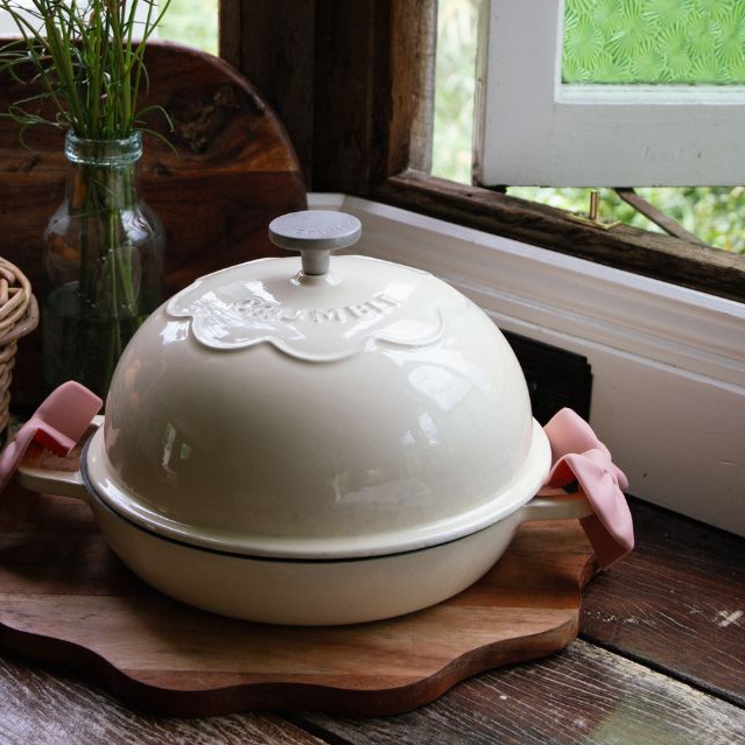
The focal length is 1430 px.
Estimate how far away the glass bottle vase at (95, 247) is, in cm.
111.7
